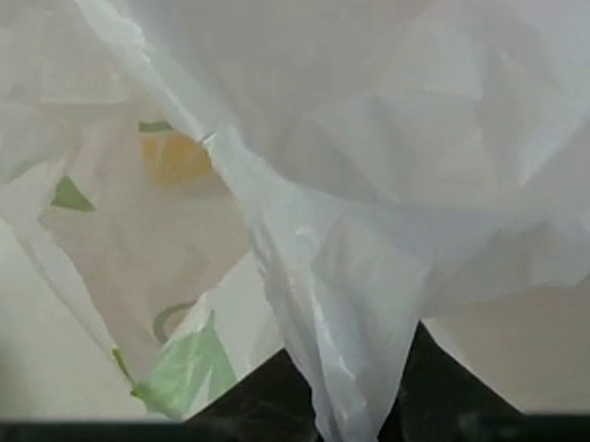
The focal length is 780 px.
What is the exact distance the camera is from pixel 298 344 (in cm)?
10.1

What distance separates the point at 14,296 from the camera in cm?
45.5

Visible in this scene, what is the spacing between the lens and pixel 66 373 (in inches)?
16.54

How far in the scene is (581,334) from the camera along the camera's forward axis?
1.016 feet

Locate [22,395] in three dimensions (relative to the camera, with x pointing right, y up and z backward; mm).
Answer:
(-143, -92, -428)

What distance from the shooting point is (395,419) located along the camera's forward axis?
0.084 meters

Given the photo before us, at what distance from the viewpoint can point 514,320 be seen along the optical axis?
323 mm

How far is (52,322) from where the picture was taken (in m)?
0.436

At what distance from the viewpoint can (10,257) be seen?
1.529 ft

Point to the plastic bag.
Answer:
[529, 111]

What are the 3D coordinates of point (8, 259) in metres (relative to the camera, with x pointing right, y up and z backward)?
(-0.165, -0.022, -0.466)
